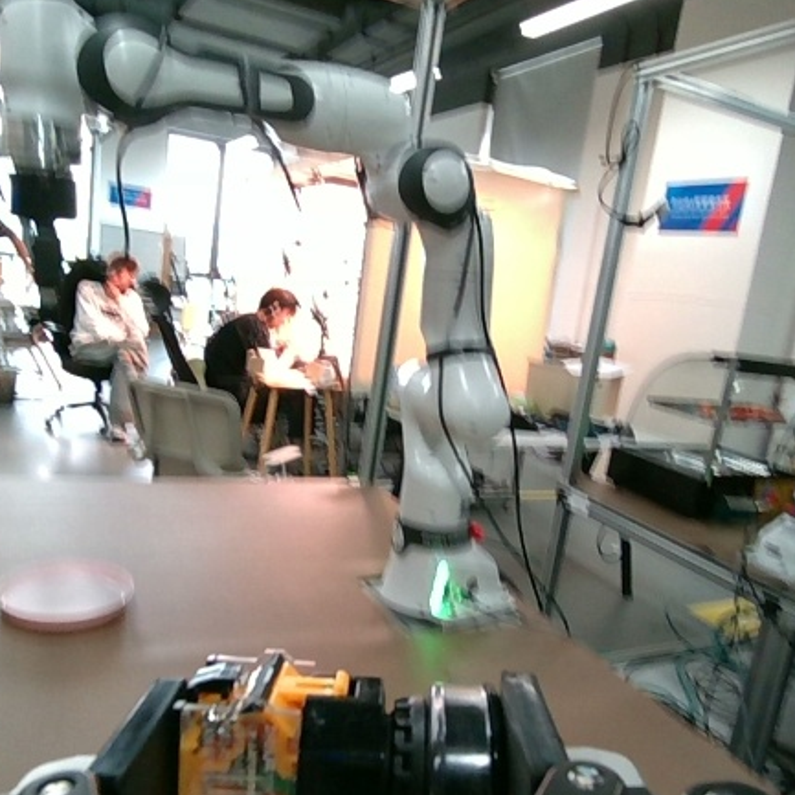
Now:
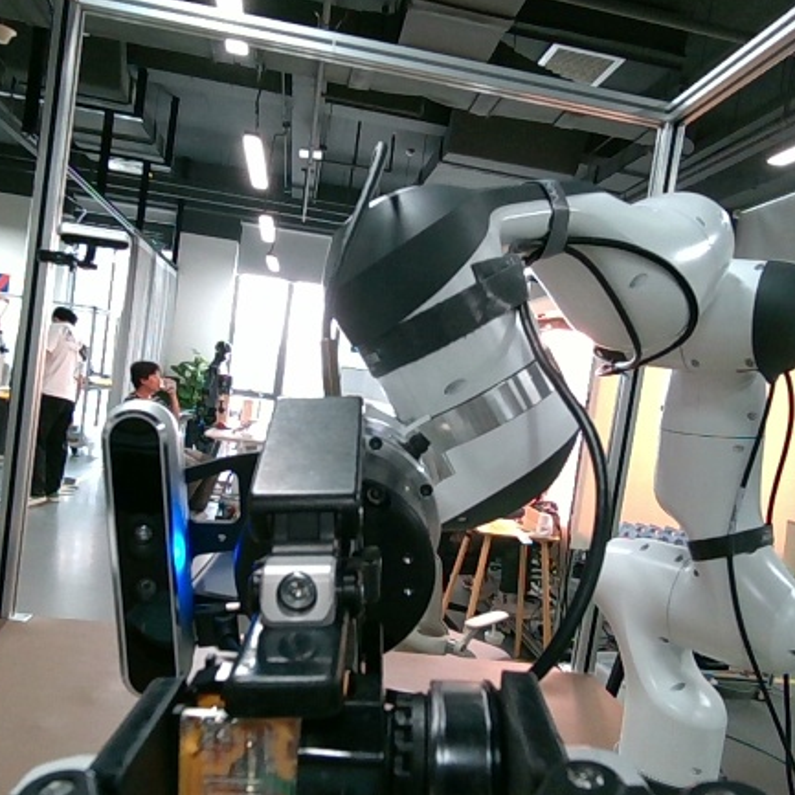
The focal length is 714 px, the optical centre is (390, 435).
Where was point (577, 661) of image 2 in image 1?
[362, 475]
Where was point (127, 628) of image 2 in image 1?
moved
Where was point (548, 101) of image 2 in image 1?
out of view
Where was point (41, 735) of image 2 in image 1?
out of view
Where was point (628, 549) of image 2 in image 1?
[402, 369]
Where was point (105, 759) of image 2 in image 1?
on the gripper
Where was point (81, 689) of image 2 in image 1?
out of view
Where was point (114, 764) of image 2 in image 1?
on the gripper
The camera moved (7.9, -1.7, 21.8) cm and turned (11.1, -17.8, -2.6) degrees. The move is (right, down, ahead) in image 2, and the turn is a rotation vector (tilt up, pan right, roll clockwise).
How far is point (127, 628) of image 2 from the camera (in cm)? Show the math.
Match in image 1: it moved, so can't triangulate
Estimated depth ≈ 21.1 cm
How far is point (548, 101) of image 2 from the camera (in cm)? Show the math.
Match in image 1: out of view, so can't triangulate
Estimated depth ≈ 142.9 cm
